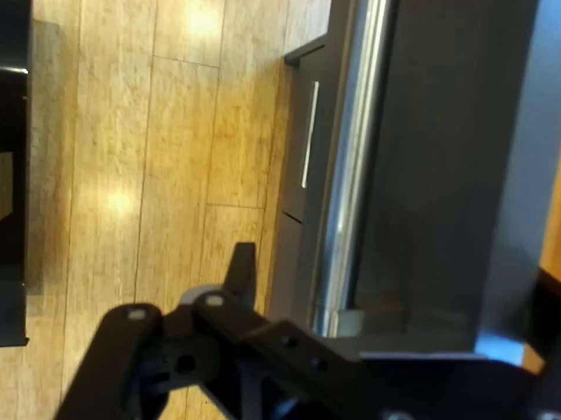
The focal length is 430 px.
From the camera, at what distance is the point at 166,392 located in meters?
0.114

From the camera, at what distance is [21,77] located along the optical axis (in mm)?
712

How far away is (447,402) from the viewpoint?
8.2 centimetres

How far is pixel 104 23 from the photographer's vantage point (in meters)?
0.859

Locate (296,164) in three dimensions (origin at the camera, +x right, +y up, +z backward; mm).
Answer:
(33, 91, -863)

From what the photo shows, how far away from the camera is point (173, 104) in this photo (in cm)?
92.6

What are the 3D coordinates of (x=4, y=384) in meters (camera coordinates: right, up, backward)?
(-0.582, -0.370, -0.918)

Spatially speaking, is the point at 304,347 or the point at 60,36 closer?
the point at 304,347

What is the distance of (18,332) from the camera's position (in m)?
0.779

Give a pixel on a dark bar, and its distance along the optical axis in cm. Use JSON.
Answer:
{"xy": [4, 175], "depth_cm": 67.6}

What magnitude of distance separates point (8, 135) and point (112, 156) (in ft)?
0.692

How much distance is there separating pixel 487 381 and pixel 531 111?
0.075m

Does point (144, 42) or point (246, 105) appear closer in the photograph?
point (144, 42)

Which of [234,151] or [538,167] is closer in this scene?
[538,167]

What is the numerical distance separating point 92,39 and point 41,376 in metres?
0.717

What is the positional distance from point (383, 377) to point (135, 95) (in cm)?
91.9

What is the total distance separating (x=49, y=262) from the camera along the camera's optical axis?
902 mm

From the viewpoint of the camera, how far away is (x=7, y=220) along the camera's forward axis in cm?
73.6
